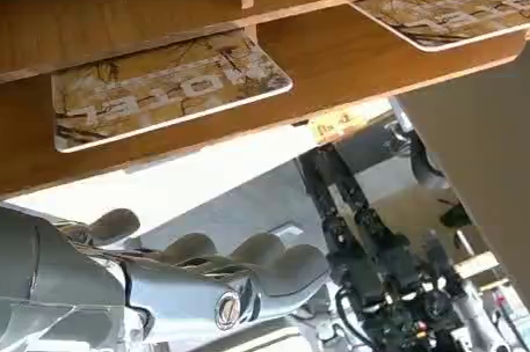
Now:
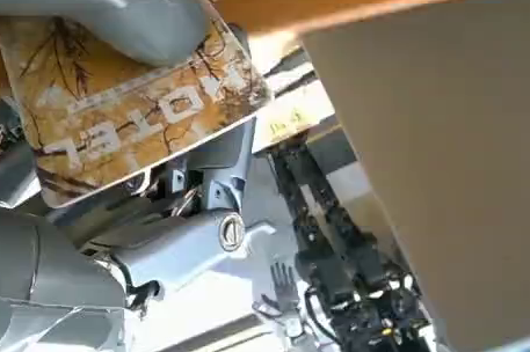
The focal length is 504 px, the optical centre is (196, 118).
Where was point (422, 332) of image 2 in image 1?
[457, 335]
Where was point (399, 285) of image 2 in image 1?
[433, 287]
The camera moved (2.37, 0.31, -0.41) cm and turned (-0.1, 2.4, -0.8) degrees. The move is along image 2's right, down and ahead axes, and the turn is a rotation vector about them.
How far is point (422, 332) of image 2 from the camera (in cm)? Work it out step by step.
Match in image 1: (457, 335)
Lens distortion: small
Without the rotation = (457, 335) rotated by (0.1, -2.4, 0.8) degrees = (428, 333)
Parallax in x = 428 - 422 = 6 px, too small to triangulate
Depth: about 189.6 cm
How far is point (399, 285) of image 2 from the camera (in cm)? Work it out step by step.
Match in image 1: (433, 287)
Lens distortion: small
Without the rotation = (433, 287) rotated by (0.1, -2.4, 0.8) degrees = (405, 286)
Parallax in x = 405 - 399 = 6 px, too small to triangulate
Depth: about 200.4 cm
